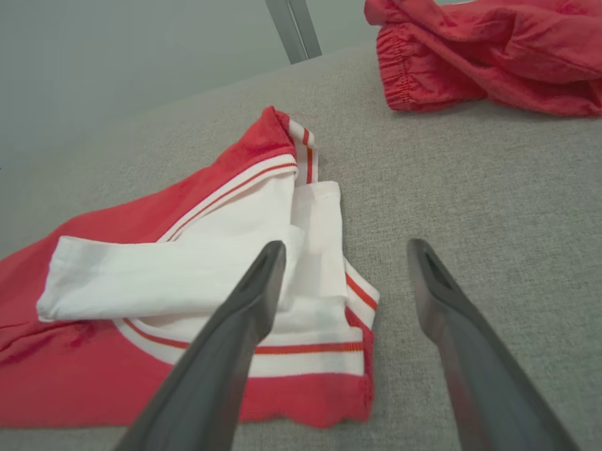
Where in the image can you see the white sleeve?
(184, 262)

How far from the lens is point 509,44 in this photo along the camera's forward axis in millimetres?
147

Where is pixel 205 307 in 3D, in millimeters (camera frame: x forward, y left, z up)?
(153, 45, -39)

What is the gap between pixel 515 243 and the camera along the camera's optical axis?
0.429 feet

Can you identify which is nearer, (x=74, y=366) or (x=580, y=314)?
(x=580, y=314)

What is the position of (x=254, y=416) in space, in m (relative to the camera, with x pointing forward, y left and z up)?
(0.133, 0.019, -0.081)

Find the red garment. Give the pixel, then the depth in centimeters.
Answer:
(498, 57), 15.2 centimeters

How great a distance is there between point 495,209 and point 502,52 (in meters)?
0.09

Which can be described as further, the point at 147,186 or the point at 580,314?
the point at 147,186

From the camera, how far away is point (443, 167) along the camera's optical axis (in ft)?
0.55

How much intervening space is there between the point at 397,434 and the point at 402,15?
0.21 meters

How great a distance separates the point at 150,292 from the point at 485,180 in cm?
18.2

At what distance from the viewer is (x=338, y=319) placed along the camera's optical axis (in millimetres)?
133

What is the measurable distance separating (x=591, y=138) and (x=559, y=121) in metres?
0.02

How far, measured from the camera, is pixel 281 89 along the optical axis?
29.9cm

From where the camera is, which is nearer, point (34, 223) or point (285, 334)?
point (285, 334)

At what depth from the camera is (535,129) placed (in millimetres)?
162

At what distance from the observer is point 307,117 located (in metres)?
0.25

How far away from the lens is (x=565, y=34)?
0.13m
